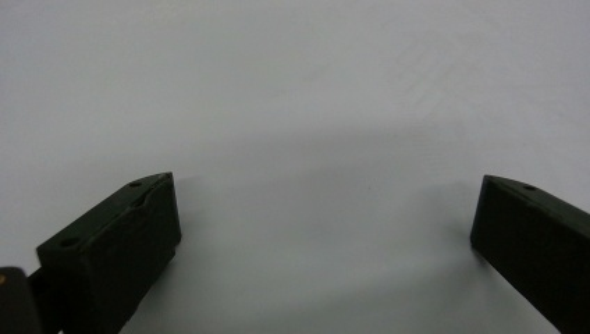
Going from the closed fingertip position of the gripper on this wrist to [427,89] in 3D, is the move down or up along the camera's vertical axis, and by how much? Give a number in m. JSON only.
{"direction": "up", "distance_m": 0.046}

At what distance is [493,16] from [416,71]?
0.07 meters

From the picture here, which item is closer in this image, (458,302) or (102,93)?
(458,302)

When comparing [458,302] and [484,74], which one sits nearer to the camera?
[458,302]

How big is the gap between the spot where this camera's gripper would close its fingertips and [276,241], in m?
0.03

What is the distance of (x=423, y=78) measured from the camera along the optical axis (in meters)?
0.15

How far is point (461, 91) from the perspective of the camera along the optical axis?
0.15 metres

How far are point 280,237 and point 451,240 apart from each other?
0.07 metres

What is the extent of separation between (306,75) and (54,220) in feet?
0.41

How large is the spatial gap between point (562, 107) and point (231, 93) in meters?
0.16

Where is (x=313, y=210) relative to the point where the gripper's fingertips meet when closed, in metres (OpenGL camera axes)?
(-0.002, -0.011, -0.012)

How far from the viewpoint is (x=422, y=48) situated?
0.16 metres

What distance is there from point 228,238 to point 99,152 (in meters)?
0.07

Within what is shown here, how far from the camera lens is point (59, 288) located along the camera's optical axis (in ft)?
0.18

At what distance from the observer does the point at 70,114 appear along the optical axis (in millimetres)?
140

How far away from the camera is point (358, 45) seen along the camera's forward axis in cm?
16.0

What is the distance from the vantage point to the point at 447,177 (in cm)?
13.2

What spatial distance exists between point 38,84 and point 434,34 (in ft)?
0.67

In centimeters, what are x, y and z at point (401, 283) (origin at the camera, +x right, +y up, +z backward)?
(4.1, -4.4, -11.5)

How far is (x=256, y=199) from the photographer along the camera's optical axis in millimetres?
127

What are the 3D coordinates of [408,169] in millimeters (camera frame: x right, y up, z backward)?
(50, -1, -133)

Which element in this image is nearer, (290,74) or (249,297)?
(249,297)

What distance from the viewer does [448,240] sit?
0.12m

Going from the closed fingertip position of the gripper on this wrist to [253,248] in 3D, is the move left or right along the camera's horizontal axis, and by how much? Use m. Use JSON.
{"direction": "left", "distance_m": 0.026}

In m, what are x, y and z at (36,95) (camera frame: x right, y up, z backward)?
(-0.124, 0.034, -0.143)
